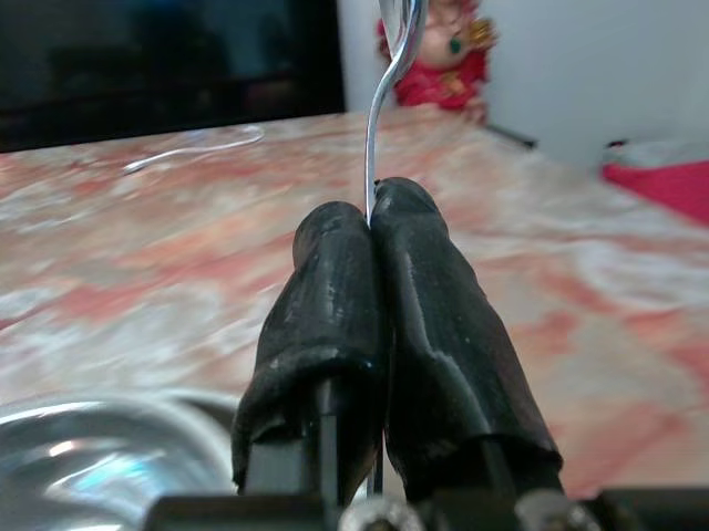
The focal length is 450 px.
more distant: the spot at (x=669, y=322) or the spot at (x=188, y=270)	the spot at (x=188, y=270)
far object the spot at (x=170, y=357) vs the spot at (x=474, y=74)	the spot at (x=474, y=74)
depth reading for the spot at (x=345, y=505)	0.07 metres
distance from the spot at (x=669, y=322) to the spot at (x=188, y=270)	0.34 metres
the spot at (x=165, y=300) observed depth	0.33 metres
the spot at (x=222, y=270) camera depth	0.36 metres
